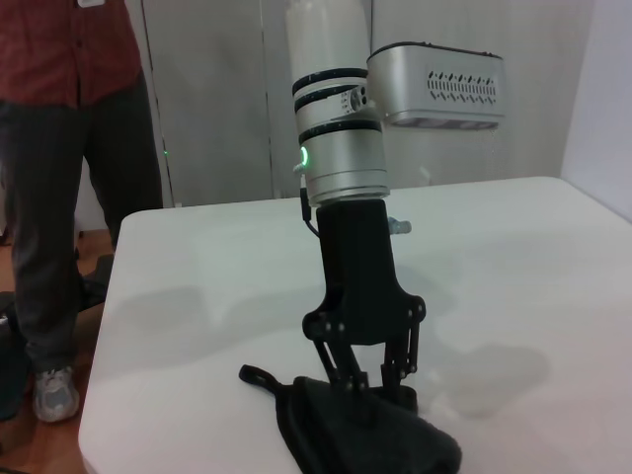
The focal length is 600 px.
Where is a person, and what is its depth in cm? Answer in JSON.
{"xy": [68, 149], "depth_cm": 113.0}
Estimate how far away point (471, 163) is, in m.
1.40
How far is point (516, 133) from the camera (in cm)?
120.1
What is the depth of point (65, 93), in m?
1.07
